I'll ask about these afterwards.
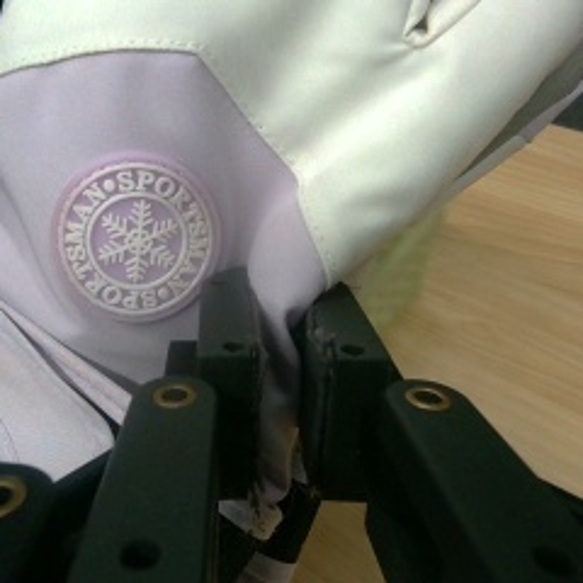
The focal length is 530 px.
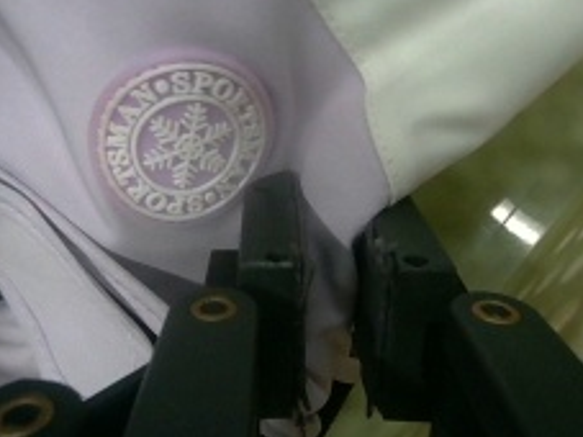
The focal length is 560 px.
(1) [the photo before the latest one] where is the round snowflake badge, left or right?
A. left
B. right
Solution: A
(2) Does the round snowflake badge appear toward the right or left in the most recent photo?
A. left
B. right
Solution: A
